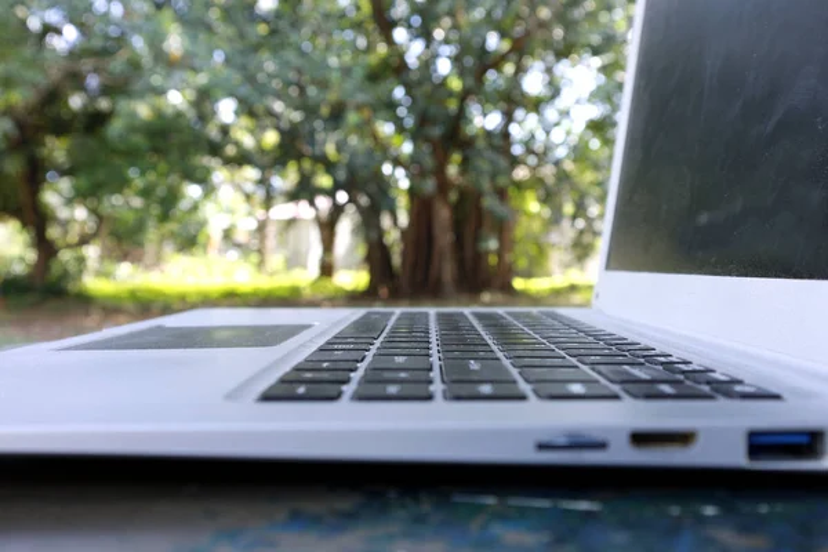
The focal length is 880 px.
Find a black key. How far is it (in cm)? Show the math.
Pixel: (635, 374)
Opposite edges: (592, 369), (681, 378)
Apparent span = √((681 − 592)² + (378 − 369)²) = 89 px
Physical span ≈ 1.8 cm
Distance = focal length × physical span ÷ apparent span = 880 × 1.8 ÷ 89 = 17.8 cm
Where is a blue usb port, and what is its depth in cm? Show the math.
Pixel: (785, 445)
Opposite edges: (748, 446), (823, 445)
Apparent span = √((823 − 748)² + (446 − 445)²) = 75 px
Physical span ≈ 1.3 cm
Distance = focal length × physical span ÷ apparent span = 880 × 1.3 ÷ 75 = 15.3 cm
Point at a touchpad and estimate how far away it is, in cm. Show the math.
Pixel: (195, 338)
Opposite edges: (60, 349), (308, 327)
Apparent span = √((308 − 60)² + (349 − 327)²) = 249 px
Physical span ≈ 7.1 cm
Distance = focal length × physical span ÷ apparent span = 880 × 7.1 ÷ 249 = 25.1 cm
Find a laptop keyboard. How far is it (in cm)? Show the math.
Pixel: (496, 365)
Opposite edges: (280, 377), (781, 398)
Apparent span = √((781 − 280)² + (398 − 377)²) = 501 px
Physical span ≈ 10.5 cm
Distance = focal length × physical span ÷ apparent span = 880 × 10.5 ÷ 501 = 18.4 cm
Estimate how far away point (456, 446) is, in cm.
14.5
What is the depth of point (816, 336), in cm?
18.6
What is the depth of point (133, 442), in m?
0.146
